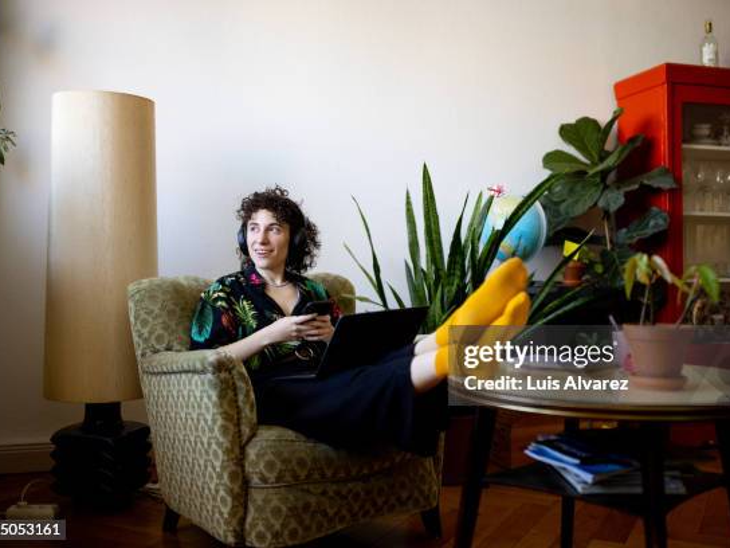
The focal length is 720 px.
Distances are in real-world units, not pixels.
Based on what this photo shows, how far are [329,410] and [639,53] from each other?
8.92ft

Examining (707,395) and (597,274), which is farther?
(597,274)

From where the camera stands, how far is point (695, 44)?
11.9 ft

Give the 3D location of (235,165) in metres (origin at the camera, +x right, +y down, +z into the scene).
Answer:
(-0.52, -0.44, 2.92)

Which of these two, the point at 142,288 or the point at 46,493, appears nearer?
the point at 142,288

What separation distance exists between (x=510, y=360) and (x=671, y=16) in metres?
2.69

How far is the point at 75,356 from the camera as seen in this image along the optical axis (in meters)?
2.25

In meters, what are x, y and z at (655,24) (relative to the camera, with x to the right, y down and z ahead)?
(1.44, -1.23, 3.55)

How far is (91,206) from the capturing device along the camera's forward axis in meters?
2.24

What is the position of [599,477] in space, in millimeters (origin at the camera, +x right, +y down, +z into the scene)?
(414, 360, 1271)

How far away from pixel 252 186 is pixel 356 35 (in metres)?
0.79

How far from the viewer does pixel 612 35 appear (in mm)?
3481

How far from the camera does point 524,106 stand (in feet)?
11.0

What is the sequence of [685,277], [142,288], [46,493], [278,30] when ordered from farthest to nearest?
[278,30], [46,493], [142,288], [685,277]

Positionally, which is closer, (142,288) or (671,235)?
(142,288)

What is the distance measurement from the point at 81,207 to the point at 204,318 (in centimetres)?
59

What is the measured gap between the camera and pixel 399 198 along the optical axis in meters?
3.17

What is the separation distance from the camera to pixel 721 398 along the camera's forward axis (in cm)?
128

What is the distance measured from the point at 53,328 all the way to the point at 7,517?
1.88 ft

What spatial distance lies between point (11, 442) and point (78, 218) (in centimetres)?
103

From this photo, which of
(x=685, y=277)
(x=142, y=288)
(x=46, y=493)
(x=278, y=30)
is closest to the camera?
(x=685, y=277)

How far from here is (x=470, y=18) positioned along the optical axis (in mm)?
3252

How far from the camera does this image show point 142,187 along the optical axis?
7.61 feet
